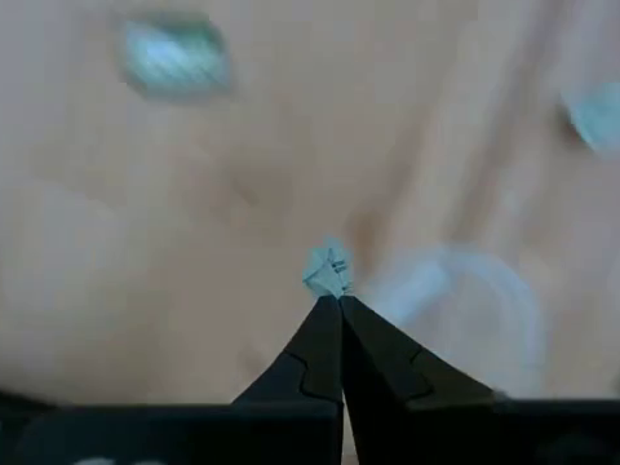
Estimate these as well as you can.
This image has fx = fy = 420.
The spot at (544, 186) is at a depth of 0.284 m.
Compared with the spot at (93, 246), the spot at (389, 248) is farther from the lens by 0.038 m.
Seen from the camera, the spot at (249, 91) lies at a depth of 0.234 m.
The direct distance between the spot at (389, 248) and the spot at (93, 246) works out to 0.174 m.
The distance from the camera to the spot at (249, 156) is 0.239 m.
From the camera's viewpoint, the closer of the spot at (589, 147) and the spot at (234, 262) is the spot at (234, 262).
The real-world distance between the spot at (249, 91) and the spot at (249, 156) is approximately 0.037 m.
